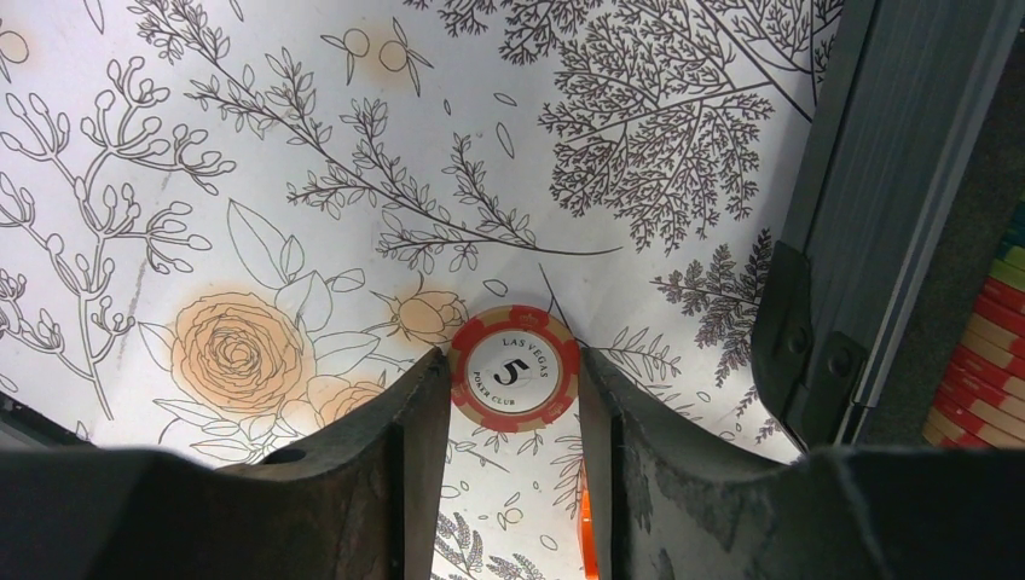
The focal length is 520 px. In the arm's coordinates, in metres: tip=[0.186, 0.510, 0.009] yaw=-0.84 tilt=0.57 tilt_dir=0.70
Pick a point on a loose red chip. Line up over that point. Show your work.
Loose red chip: at (514, 383)
Where the gripper would land: (514, 360)
Offset right in the image ≈ -0.001 m
Offset up in the image ≈ -0.007 m
Image right, in the arm's axes = (cos(yaw), sin(yaw)) = (cos(-0.84), sin(-0.84)) = (0.667, -0.745)
Image up, in the arm's axes = (-sin(yaw), cos(yaw)) = (0.745, 0.667)
Move = offset right * image right + offset up * image up = -0.001 * (0.667, -0.745) + (-0.007) * (0.745, 0.667) = (-0.006, -0.004) m
Goal = tip + move = (0.186, 0.510) + (-0.006, -0.004) = (0.180, 0.506) m
Distance to move = sqrt((-0.006)^2 + (-0.004)^2) = 0.007 m
Lined up already (within 0.02 m)? 0.007 < 0.02, so yes
